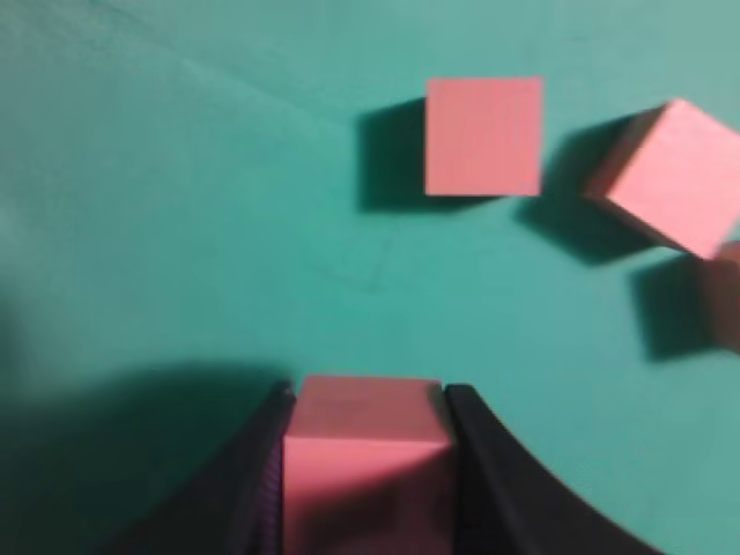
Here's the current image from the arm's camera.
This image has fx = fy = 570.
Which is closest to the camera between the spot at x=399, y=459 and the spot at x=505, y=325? The spot at x=399, y=459
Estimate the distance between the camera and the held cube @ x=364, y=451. 9.6 centimeters
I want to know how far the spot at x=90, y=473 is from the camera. 22.2 centimeters
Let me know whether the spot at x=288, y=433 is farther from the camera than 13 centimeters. Nope
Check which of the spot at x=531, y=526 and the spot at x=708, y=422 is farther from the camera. The spot at x=708, y=422
